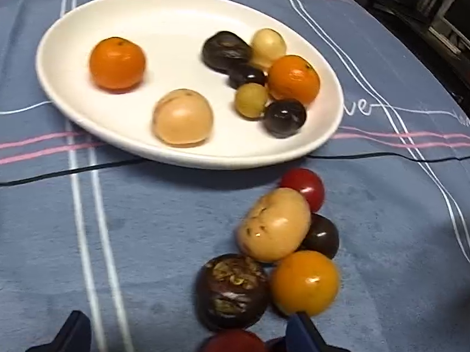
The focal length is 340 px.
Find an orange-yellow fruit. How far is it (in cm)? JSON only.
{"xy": [305, 282], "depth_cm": 16.1}
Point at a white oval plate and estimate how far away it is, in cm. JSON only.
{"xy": [187, 15], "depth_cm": 30.9}
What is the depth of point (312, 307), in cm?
16.2
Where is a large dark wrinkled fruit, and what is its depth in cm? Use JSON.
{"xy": [227, 50], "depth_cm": 26.3}
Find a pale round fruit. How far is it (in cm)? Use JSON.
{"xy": [183, 118], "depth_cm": 20.6}
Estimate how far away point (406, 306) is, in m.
0.195
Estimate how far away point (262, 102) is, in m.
0.236
